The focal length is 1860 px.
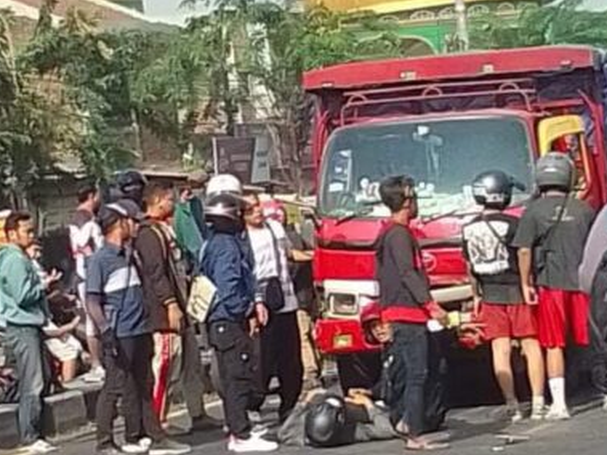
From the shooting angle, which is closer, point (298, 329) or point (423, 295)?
point (423, 295)

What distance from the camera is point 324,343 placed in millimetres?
14022

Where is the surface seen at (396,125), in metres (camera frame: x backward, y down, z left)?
(-14.66, -0.80, -0.73)

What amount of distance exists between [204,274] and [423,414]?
1712 millimetres

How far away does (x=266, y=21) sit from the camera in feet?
132

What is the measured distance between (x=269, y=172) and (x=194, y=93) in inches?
491

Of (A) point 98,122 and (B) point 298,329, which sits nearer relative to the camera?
(B) point 298,329

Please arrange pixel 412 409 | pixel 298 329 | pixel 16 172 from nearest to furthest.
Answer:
pixel 412 409
pixel 298 329
pixel 16 172

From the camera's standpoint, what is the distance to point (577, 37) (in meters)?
46.4

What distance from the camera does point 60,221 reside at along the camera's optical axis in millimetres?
37804

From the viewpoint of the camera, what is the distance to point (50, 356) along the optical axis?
15094 mm

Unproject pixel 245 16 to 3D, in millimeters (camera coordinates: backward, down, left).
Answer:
(-40001, -4525, 1238)

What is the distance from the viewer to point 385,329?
491 inches

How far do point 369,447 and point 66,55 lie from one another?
2481 centimetres

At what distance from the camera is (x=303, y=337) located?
17.2 meters

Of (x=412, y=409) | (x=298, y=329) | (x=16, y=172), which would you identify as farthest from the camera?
(x=16, y=172)

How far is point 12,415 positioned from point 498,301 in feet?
11.9

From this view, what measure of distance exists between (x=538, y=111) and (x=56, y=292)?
5.72 m

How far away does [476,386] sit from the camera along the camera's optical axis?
15215 millimetres

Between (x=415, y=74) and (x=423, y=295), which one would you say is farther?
(x=415, y=74)

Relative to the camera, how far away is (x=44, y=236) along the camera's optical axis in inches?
1358

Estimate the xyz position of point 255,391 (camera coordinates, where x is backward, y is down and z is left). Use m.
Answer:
(-12.54, 1.11, 0.32)

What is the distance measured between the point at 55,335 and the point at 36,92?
66.7 ft
